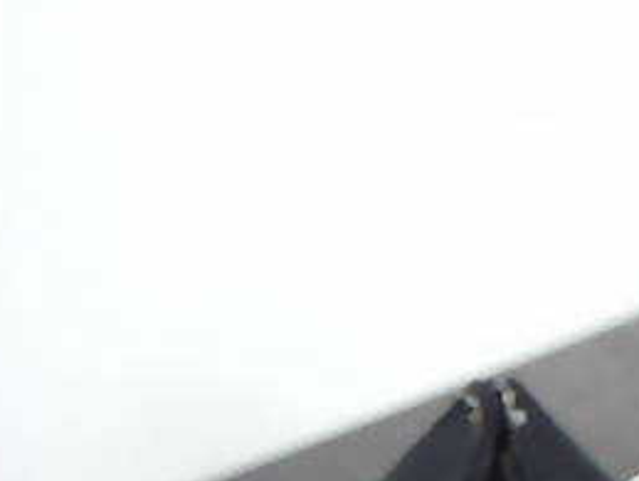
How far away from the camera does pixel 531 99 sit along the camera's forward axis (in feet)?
2.772

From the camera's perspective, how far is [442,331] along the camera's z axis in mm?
895

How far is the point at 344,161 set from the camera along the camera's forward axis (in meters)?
0.823

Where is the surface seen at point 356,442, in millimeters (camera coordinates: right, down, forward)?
(29, 155, 874)

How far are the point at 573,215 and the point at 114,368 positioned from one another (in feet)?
1.209

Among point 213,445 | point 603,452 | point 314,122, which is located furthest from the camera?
point 213,445

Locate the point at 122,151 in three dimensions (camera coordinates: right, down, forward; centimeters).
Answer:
(-13.0, -6.0, 77.9)

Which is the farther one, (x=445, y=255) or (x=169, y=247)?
(x=445, y=255)

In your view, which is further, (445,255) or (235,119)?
(445,255)

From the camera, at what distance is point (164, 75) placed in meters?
0.769

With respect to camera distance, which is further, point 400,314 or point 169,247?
point 400,314

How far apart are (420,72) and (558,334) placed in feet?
0.864

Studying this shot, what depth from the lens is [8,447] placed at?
0.823 metres

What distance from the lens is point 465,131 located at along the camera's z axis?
84.0 centimetres

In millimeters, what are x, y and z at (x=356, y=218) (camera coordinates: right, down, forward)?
(27, -17, 842)

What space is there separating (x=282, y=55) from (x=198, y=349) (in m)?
0.223

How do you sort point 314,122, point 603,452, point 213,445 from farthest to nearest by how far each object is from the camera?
point 213,445 > point 314,122 > point 603,452

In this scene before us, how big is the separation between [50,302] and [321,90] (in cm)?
23.3

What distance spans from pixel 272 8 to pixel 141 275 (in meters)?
0.206

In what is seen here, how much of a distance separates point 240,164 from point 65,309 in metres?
0.153

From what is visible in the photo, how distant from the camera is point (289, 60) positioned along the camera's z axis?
0.787 metres

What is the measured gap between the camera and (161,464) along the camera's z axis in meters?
0.859

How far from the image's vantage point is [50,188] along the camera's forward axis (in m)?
0.774
